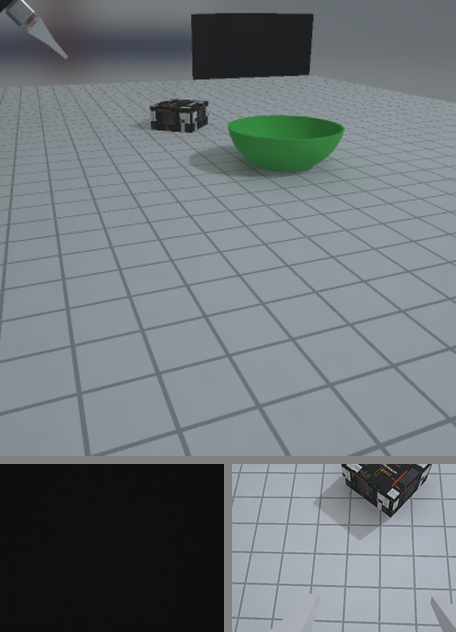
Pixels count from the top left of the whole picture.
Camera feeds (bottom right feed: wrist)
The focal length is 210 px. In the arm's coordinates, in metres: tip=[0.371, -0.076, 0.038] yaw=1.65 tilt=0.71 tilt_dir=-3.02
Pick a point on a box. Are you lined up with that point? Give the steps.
Box: pixel (386, 471)
Going straight down, the gripper lands at: (371, 615)
Error right in the picture ≈ 0.017 m
Error up in the picture ≈ 0.177 m
Picture right, in the arm's axes = (cos(yaw), sin(yaw)) = (cos(1.65), sin(1.65)) = (-0.079, 0.997)
Picture up, in the arm's axes = (-sin(yaw), cos(yaw)) = (-0.997, -0.079)
Move = error right * picture right + error up * picture up = 0.017 * (-0.079, 0.997) + 0.177 * (-0.997, -0.079) = (-0.178, 0.003) m
New position = tip + move = (0.371, -0.076) + (-0.178, 0.003) = (0.193, -0.073) m
Distance to move = sqrt((-0.178)^2 + 0.003^2) = 0.178 m
Lined up (within 0.02 m)? 0.178 >= 0.02, so no
